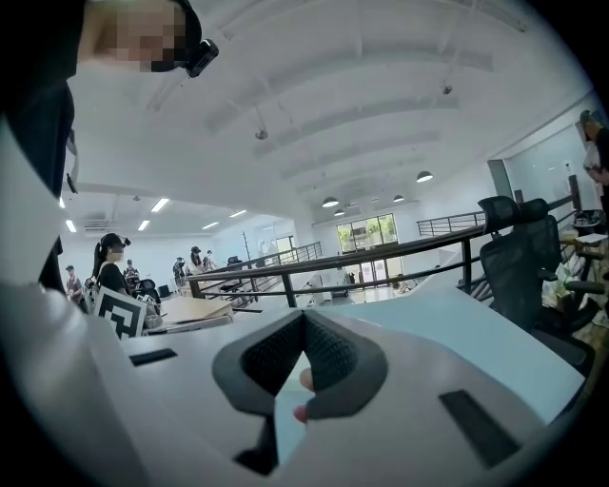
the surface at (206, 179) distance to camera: 2.220 m.
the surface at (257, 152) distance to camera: 3.328 m.
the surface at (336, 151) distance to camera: 3.925 m.
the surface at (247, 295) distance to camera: 1.333 m.
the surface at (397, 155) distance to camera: 4.033 m.
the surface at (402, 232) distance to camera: 6.163 m.
